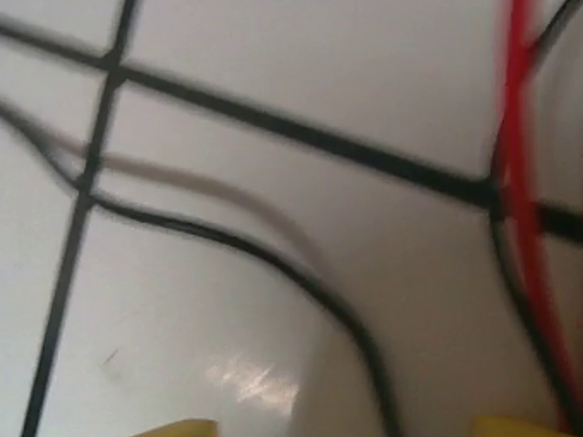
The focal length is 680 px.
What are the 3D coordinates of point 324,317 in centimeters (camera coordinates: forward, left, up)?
(10.3, -0.5, -1.5)

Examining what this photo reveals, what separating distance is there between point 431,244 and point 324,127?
2.3cm

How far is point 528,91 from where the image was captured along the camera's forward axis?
0.087 meters

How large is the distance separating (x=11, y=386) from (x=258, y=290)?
58 millimetres

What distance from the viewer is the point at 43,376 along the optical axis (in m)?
0.129

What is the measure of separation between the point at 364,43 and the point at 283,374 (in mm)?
52

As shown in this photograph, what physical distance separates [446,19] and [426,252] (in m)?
0.032

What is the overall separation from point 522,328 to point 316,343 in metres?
0.031

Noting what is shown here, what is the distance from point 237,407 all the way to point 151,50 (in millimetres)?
60

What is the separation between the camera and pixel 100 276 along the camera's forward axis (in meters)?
0.121

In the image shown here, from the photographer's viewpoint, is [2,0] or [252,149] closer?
[252,149]

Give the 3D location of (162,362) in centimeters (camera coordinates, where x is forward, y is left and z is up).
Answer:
(11.7, 2.2, -2.4)

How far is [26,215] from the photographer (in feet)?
0.419

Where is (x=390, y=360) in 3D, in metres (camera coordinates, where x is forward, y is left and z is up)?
(0.098, -0.014, -0.021)

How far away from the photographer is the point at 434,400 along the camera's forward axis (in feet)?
0.315

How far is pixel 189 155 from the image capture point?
11.1 cm

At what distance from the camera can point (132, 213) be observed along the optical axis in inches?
4.60

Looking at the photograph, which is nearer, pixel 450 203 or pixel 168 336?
pixel 450 203

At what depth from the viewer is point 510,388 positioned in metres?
0.091

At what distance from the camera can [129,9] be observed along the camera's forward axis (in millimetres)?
114

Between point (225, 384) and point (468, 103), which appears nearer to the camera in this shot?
point (468, 103)
